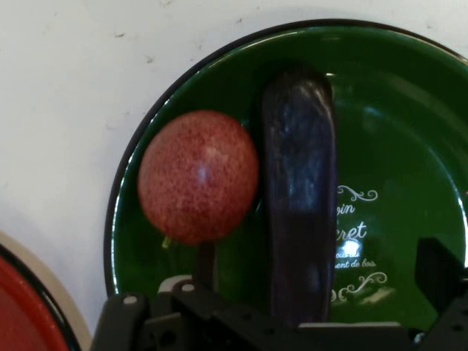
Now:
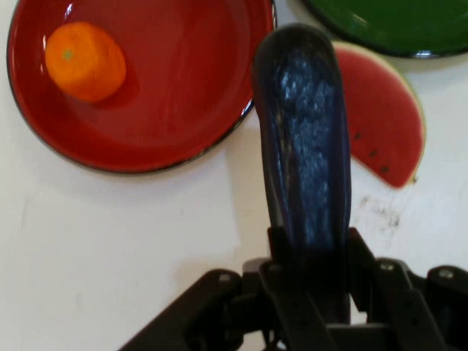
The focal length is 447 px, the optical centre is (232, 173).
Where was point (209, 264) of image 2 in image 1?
out of view
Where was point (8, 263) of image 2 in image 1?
out of view
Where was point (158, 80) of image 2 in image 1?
out of view
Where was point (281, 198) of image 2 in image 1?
moved
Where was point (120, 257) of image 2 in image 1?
out of view
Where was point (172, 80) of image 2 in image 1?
out of view
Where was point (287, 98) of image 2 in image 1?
moved
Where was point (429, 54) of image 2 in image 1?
out of view
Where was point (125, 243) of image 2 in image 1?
out of view
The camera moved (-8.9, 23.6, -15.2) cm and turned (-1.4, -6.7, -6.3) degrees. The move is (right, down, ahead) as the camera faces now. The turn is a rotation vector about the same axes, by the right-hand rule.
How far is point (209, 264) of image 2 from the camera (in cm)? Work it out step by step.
In image 1: out of view, so can't triangulate
Depth by eye ≈ 38.7 cm
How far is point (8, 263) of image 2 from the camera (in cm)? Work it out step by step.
In image 1: out of view, so can't triangulate
Depth by eye ≈ 42.0 cm
